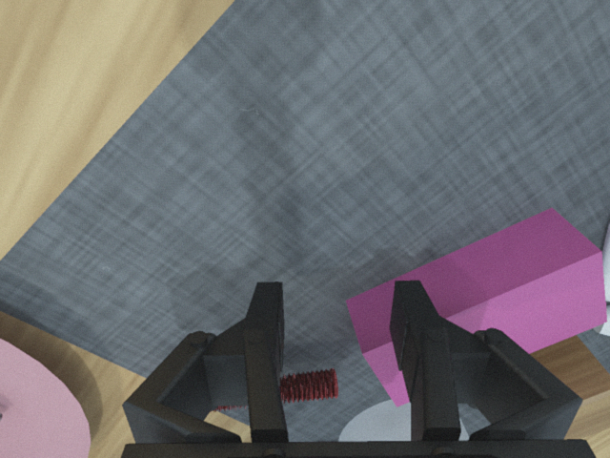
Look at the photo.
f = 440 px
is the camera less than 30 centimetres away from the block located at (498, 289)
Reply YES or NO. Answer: YES
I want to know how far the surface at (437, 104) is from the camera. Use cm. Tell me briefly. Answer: Approximately 13.3 centimetres.
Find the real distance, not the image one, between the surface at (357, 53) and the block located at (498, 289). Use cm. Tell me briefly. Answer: They're about 8.8 centimetres apart.
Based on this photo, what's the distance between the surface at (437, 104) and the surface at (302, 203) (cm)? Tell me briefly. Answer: Roughly 5.2 centimetres in a straight line.
